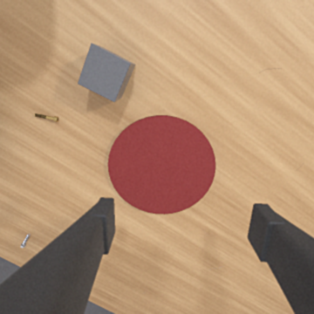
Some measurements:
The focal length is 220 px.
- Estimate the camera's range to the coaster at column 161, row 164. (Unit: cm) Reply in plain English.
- The z-distance from the camera to the coaster at column 161, row 164 is 18.8 centimetres.
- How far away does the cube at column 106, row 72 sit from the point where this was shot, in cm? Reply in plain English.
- The cube at column 106, row 72 has a depth from the camera of 14.0 centimetres.
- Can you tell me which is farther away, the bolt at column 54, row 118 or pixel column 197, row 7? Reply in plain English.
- Depth comparison of the bolt at column 54, row 118 and pixel column 197, row 7: the farther is the bolt at column 54, row 118.
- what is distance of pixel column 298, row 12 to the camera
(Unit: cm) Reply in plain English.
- Pixel column 298, row 12 appears at a camera distance of 14.8 centimetres.
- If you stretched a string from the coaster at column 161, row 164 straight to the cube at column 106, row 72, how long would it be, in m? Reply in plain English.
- Between the coaster at column 161, row 164 and the cube at column 106, row 72, the distance is 0.086 metres.
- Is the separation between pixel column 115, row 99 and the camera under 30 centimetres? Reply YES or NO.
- YES
